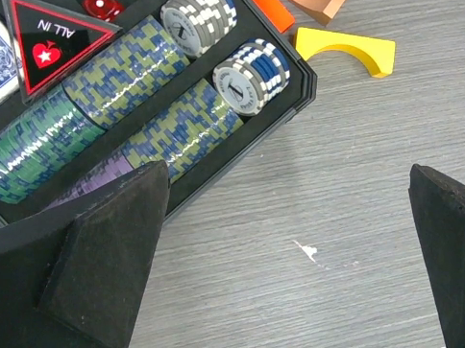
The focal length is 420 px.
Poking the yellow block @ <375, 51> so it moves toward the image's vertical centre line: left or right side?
right
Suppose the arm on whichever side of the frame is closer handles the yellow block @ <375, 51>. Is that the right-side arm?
yes
